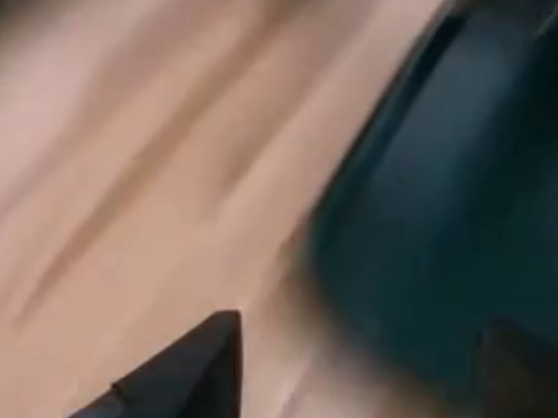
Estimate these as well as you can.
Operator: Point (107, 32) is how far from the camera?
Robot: around 17.5 in
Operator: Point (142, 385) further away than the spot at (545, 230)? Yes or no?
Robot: no
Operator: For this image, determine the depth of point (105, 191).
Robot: around 14.8 in
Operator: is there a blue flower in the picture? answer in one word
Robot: no
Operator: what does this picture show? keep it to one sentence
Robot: a blurry close-up of a dark teal object with a light tan, streaky surface beside it, and black gripper parts at the bottom edge.
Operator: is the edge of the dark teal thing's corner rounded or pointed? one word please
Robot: rounded
